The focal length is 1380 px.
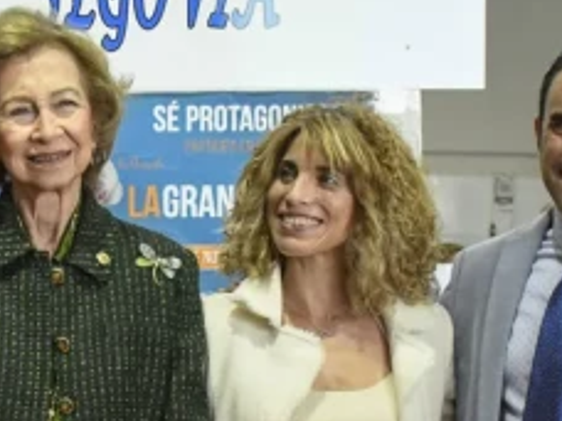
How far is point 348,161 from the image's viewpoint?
212 cm

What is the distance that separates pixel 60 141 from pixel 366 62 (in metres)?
1.13

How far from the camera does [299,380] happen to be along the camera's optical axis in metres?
2.06

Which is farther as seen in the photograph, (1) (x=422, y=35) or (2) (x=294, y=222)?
(1) (x=422, y=35)

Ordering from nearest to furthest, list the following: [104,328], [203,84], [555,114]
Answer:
[104,328]
[555,114]
[203,84]

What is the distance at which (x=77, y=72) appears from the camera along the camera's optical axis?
1.93 meters

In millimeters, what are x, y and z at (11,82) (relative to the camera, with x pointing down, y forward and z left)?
(-179, 1898, 373)

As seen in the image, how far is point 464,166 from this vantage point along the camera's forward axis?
10.6 meters

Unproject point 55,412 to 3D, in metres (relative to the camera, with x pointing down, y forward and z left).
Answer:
(0.26, 1.76, 0.29)

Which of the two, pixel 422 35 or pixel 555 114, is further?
pixel 422 35

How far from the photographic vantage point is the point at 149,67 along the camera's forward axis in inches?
112

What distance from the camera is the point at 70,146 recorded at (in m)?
1.88

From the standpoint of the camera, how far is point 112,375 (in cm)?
179

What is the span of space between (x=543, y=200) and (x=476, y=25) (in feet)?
25.4

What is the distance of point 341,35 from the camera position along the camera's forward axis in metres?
2.87

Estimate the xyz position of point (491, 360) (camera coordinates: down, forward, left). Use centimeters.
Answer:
(24, 220, -33)

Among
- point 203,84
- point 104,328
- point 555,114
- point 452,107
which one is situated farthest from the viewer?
point 452,107

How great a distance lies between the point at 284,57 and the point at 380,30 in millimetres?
200

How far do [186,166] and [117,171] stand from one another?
14 centimetres

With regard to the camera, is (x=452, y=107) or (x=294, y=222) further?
(x=452, y=107)

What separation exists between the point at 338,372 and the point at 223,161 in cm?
87

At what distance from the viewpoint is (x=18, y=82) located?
189 centimetres

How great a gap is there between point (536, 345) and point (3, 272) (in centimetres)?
85
